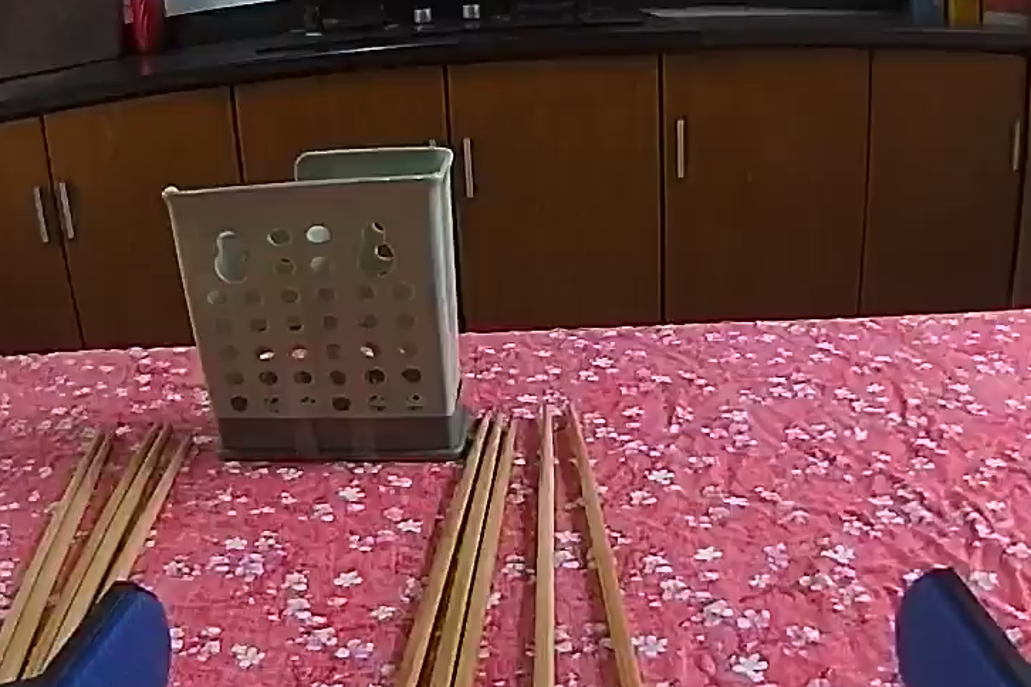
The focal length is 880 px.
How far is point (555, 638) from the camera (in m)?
0.30
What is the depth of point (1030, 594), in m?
0.30
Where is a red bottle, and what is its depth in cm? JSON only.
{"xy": [146, 10], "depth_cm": 177.6}
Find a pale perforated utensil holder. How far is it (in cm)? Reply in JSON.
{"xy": [320, 286], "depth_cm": 39.1}
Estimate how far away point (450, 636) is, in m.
0.30
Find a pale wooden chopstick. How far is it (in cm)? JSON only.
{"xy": [588, 490], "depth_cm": 38.8}
